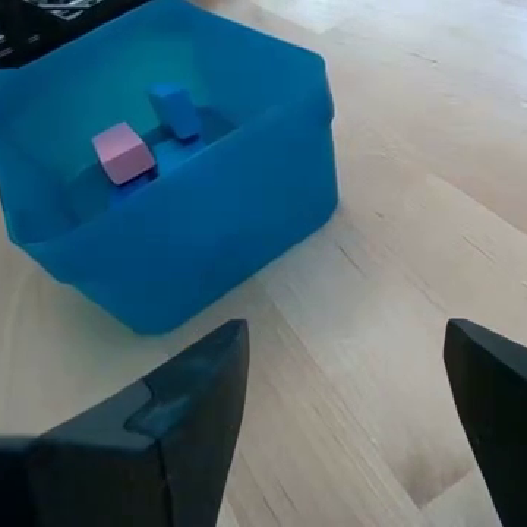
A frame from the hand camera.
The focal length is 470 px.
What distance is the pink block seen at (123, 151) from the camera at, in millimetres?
254 mm
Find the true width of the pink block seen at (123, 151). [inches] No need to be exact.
1 in
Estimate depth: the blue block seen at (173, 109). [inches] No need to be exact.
10 in
